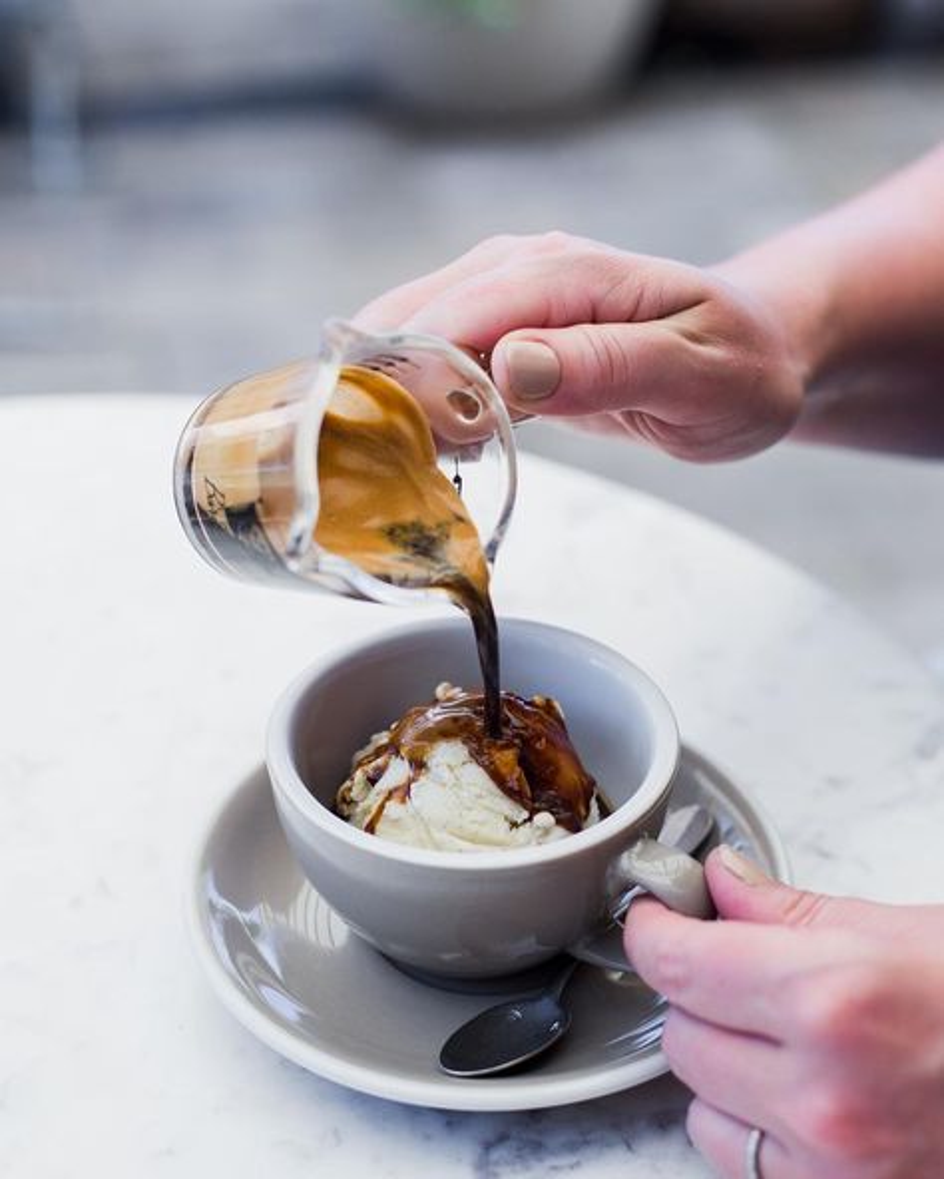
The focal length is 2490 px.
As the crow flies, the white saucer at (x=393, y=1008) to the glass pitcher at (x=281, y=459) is 14cm.
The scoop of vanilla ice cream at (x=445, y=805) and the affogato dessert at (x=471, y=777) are 1cm apart.
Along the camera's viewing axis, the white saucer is 63cm out.
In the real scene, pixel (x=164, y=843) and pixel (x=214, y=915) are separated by 5cm, point to point.
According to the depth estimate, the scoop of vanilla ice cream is 64cm from the camera.
